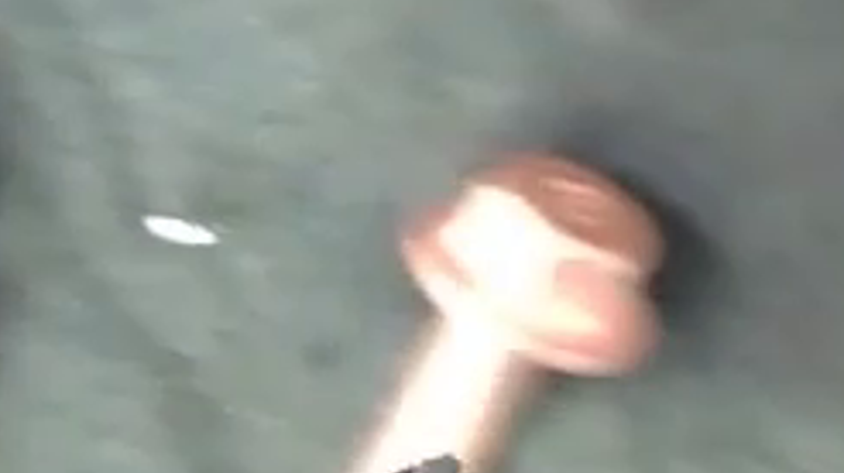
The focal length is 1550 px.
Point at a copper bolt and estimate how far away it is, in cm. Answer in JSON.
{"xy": [533, 272], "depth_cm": 13.2}
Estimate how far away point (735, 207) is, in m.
0.138
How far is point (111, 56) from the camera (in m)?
0.134
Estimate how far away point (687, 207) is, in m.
0.138
